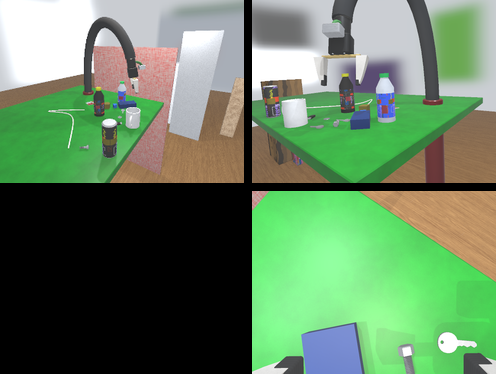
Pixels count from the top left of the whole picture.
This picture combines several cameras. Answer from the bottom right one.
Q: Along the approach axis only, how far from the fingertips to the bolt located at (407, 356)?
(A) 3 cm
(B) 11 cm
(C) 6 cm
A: B
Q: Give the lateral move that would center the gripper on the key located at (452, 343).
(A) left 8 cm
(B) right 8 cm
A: B
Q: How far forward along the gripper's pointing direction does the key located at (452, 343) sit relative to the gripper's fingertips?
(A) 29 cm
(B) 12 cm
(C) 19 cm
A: B
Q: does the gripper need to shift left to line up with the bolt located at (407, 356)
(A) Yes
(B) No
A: B
